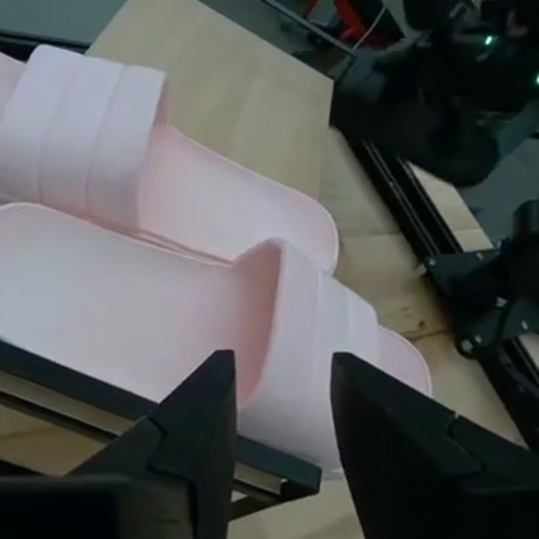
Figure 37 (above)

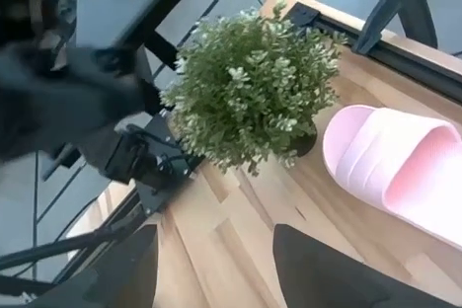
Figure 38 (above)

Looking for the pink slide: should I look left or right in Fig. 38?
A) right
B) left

A

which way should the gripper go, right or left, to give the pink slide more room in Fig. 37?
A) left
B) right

B

